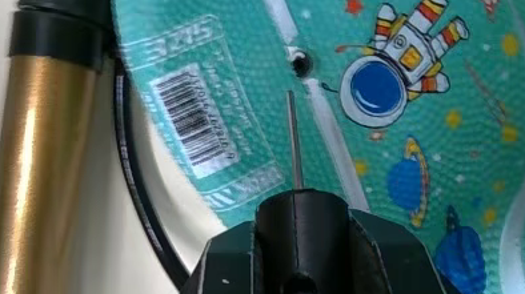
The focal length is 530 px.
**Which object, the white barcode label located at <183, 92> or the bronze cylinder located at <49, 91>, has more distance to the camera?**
the bronze cylinder

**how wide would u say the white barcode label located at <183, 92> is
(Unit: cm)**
approx. 1.3 cm

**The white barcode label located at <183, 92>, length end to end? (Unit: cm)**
approx. 2.8 cm

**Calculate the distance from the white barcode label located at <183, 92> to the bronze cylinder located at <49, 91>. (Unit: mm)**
approx. 55 mm

